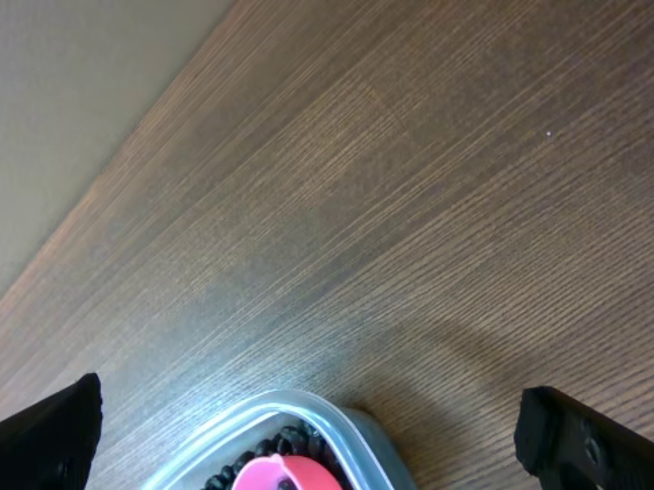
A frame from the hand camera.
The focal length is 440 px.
Q1. What's the camera's distance to the spot at <289, 319>, in millimetres? A rough figure will do. Return JSON.
A1. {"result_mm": 291}

Q2. Estimate the true distance between the spot at <492, 93> and the spot at <613, 45>. Answer in millimetres. A rough figure will do. Return JSON.
A2. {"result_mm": 58}

Q3. Where along the depth axis is the spot at <619, 445>, counting from the camera, in millimetres? A rough figure will do. Return JSON.
A3. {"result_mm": 69}

Q4. I want the one farther from the camera, the spot at <228, 87> or the spot at <631, 38>. Return JSON.
A4. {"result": "spot at <228, 87>"}

Q5. Quick one: depth of the spot at <90, 368>, in millimetres? A rough figure will do. Return JSON.
A5. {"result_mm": 392}

Q6. Distance, the spot at <228, 87> to the spot at <619, 445>, in millimetres? A rough figure will do. Return JSON.
A6. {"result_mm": 345}

